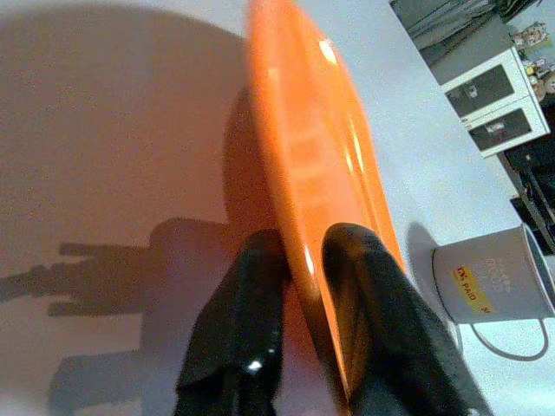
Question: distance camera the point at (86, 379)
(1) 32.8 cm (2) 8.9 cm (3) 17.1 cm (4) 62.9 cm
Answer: (2) 8.9 cm

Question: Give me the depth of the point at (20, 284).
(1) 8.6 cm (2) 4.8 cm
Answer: (1) 8.6 cm

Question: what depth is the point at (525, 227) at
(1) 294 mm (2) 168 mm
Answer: (1) 294 mm

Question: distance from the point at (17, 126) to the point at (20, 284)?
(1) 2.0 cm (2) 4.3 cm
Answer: (2) 4.3 cm

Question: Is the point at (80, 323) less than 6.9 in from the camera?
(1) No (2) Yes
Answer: (2) Yes

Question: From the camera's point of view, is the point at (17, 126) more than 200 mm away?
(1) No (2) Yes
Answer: (1) No

